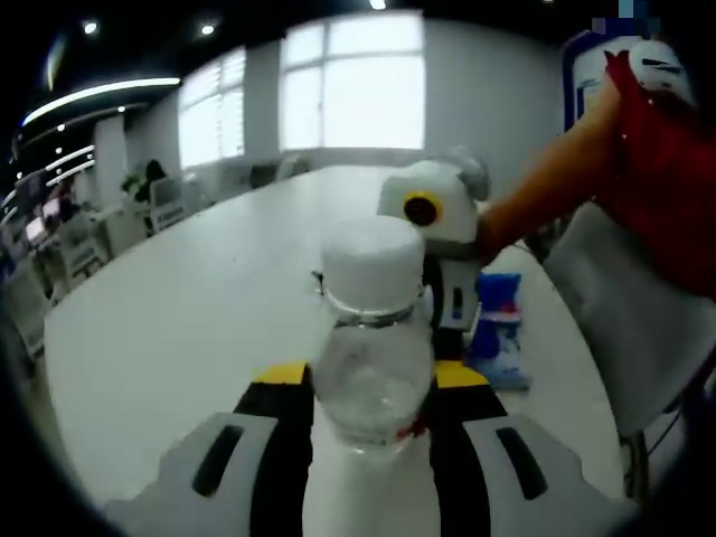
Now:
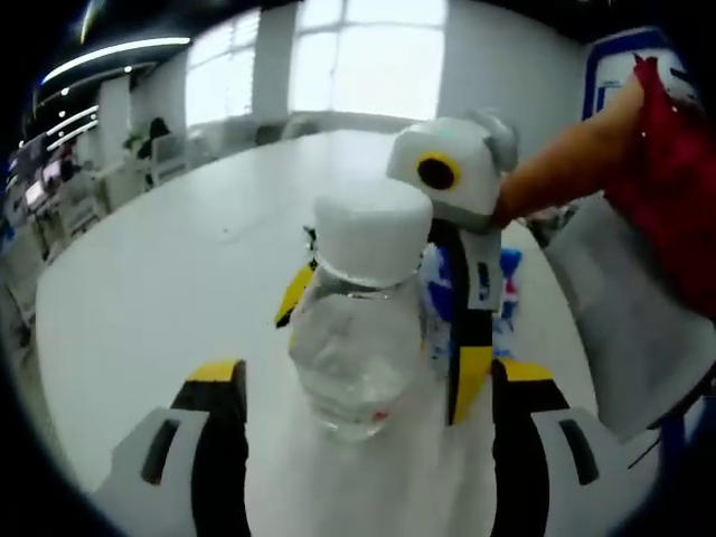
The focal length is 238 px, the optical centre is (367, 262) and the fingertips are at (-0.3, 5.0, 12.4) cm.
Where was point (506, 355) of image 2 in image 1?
[513, 372]
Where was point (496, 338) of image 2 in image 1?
[503, 357]
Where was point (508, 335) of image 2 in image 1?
[515, 353]
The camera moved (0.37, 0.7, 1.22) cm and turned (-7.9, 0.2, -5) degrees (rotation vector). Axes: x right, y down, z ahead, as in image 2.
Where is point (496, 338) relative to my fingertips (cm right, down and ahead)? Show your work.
In image 1: (503, 357)
Lens distortion: too large to triangulate
Estimated depth ≈ 22.6 cm
Right of the camera ≈ 14.2 cm
Down from the camera ≈ 8.4 cm
Offset = (right, down, depth) - fingertips = (14.2, 8.4, 22.6) - (-0.3, 5.0, 12.4) = (14.5, 3.4, 10.2) cm
Between the fingers? no
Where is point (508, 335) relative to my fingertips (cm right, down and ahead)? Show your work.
In image 1: (515, 353)
Lens distortion: too large to triangulate
Estimated depth ≈ 22.8 cm
Right of the camera ≈ 16.1 cm
Down from the camera ≈ 8.3 cm
Offset = (right, down, depth) - fingertips = (16.1, 8.3, 22.8) - (-0.3, 5.0, 12.4) = (16.4, 3.3, 10.4) cm
Between the fingers? no
